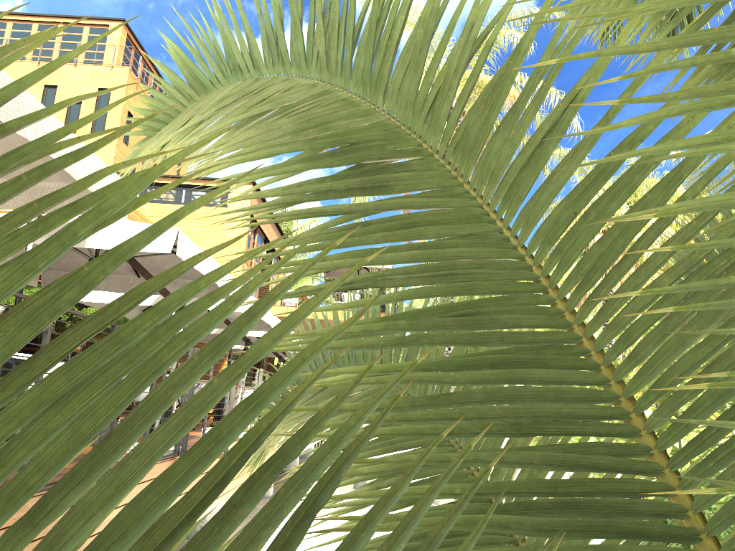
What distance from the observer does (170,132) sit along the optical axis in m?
1.65

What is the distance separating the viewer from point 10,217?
48 centimetres

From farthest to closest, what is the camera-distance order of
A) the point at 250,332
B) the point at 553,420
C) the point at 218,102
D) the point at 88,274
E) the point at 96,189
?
the point at 250,332, the point at 96,189, the point at 218,102, the point at 553,420, the point at 88,274

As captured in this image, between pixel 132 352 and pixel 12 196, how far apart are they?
0.17m

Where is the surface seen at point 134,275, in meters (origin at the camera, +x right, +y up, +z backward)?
(-2.76, -0.15, -7.55)

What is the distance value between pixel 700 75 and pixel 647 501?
47 cm

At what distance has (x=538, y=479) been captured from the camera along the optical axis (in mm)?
553

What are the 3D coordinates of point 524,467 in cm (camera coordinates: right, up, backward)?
(13, -17, -54)

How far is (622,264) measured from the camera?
0.67 meters

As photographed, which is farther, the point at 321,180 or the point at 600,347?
the point at 321,180

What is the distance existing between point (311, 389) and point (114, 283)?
21.0 ft

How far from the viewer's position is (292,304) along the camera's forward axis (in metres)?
21.4

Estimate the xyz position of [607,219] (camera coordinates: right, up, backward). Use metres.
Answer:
(0.18, 0.03, -0.47)

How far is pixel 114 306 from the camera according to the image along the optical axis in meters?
0.46

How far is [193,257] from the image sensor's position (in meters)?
0.53

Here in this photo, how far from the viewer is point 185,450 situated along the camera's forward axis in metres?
5.84

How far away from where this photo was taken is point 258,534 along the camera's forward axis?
37cm

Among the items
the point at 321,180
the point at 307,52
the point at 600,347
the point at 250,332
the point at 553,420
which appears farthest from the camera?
the point at 250,332

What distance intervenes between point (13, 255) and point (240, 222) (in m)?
12.7

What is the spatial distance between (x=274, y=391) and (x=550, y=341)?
348mm

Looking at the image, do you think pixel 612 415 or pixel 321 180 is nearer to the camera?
pixel 612 415

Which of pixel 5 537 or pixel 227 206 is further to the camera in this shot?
pixel 227 206

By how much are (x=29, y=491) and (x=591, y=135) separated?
25.7 inches
